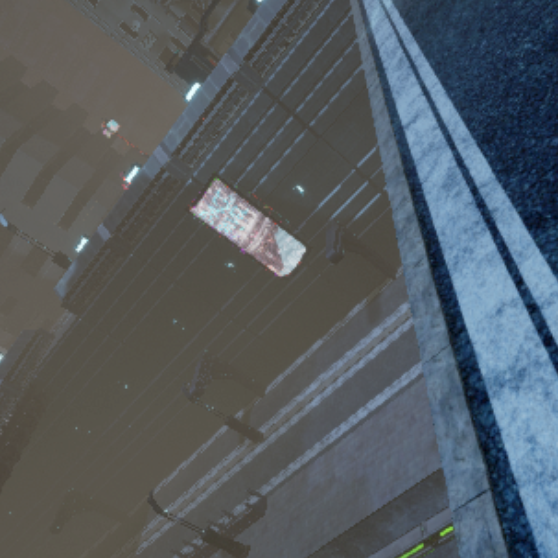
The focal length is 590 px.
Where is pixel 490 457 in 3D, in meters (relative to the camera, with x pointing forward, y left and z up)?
(3.16, -1.20, -1.01)

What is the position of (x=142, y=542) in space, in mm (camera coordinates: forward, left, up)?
(40691, 9294, -18378)

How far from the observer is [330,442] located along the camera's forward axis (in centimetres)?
2823

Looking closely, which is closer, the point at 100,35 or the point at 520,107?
the point at 520,107

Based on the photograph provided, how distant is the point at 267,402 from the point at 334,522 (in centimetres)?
1361

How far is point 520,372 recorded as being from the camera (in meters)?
3.33

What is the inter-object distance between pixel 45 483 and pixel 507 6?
47611mm

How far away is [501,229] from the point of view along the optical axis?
440 cm

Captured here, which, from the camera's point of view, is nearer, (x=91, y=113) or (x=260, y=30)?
(x=260, y=30)

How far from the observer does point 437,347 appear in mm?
4136

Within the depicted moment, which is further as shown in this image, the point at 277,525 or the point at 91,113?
the point at 91,113

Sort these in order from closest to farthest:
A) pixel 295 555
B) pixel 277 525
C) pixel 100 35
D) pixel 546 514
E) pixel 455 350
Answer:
pixel 546 514
pixel 455 350
pixel 295 555
pixel 277 525
pixel 100 35

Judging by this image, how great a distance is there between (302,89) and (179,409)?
908 inches

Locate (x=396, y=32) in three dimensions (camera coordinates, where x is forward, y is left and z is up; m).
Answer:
(11.41, -2.30, 4.65)

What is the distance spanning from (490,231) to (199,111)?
27.4 m

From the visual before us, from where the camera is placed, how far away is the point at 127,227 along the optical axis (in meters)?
33.7

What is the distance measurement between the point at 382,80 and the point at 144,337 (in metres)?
30.0

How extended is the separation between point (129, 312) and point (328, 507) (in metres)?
17.6

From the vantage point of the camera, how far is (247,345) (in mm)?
37150

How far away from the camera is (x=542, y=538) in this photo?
260cm

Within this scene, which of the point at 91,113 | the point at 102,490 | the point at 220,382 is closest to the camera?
the point at 220,382

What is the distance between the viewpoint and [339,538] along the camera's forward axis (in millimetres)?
23479

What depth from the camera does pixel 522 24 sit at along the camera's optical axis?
650 centimetres
